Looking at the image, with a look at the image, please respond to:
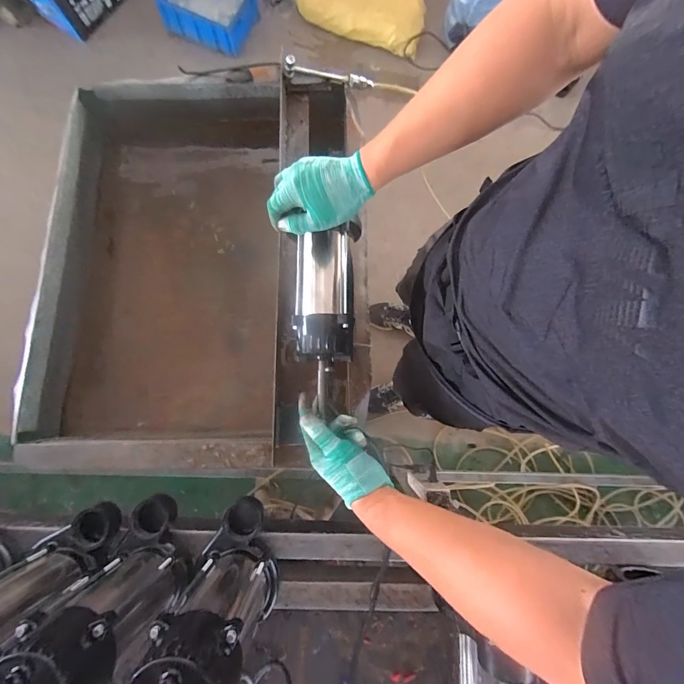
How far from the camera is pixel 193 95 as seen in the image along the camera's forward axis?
67.5 cm

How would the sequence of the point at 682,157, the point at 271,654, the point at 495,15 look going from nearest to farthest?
1. the point at 682,157
2. the point at 495,15
3. the point at 271,654

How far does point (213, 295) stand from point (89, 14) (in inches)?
66.61

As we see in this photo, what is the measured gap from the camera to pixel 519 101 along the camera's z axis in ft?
1.12

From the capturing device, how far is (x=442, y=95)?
1.137ft

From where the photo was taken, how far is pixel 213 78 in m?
0.66

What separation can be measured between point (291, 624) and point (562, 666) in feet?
1.24

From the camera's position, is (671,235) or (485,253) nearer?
(671,235)

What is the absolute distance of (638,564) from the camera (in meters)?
0.52

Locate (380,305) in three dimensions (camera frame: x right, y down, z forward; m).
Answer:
(0.156, -0.150, 1.350)

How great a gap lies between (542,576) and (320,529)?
1.073ft

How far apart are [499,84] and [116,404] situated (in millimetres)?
855

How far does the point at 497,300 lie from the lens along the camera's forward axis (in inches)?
12.24

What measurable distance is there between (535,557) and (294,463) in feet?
1.10

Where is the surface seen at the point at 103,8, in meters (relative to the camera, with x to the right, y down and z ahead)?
(-1.048, -1.471, 1.448)

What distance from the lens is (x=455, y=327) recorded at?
40.1 cm

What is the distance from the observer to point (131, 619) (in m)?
0.41

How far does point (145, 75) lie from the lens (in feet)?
5.36

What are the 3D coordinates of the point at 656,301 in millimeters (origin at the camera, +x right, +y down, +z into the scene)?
(160, -21, 173)

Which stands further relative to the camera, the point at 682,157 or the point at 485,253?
the point at 485,253

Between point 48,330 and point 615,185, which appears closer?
point 615,185

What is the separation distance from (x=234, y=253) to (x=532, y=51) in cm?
65.1

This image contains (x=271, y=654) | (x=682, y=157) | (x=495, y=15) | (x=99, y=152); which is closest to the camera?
(x=682, y=157)
